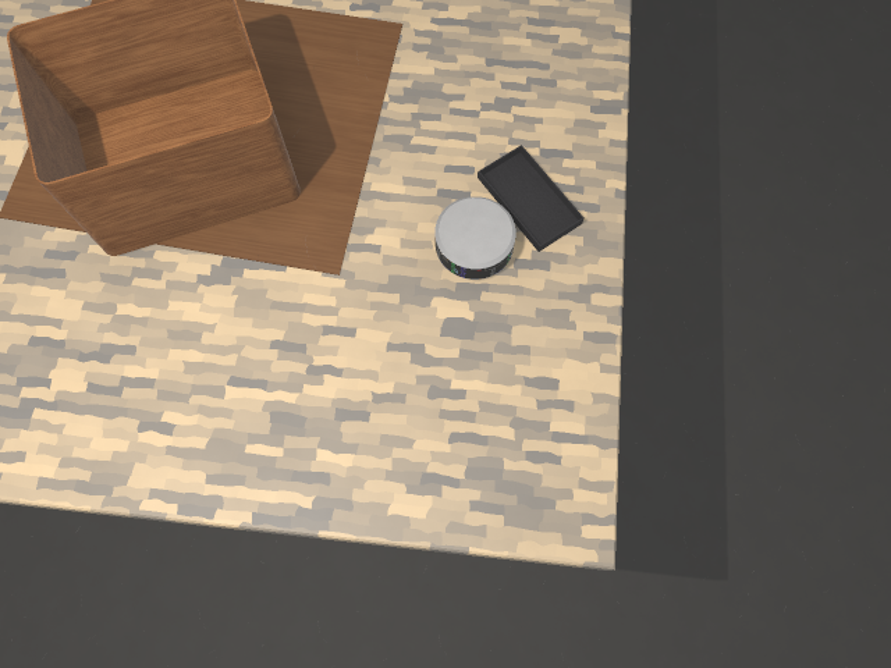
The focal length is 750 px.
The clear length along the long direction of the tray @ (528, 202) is 4.3 in.
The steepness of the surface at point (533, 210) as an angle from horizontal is 0 deg.
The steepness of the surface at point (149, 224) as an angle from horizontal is 90 deg.
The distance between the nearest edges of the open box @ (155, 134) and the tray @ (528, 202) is 7.8 in.
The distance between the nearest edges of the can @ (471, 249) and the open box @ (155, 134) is 6.3 in.
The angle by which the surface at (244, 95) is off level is 0 deg.
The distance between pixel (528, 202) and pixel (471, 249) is 4.1 in.
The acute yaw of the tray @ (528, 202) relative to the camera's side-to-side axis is 55 deg.
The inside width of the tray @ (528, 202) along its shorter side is 2.3 in.
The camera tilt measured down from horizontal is 70 deg.
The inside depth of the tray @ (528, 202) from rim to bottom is 0.5 in.
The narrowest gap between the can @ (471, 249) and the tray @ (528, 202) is 0.4 in.
